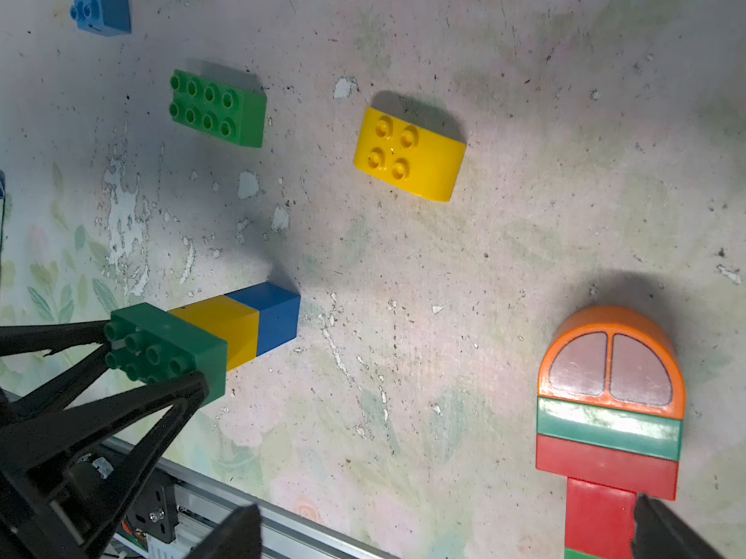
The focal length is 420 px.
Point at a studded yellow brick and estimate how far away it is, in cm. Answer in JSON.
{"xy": [404, 155], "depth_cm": 22.3}
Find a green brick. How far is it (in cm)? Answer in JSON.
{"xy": [216, 109], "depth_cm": 27.1}
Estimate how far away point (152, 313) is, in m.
0.229
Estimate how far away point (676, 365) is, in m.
0.175
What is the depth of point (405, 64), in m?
0.234
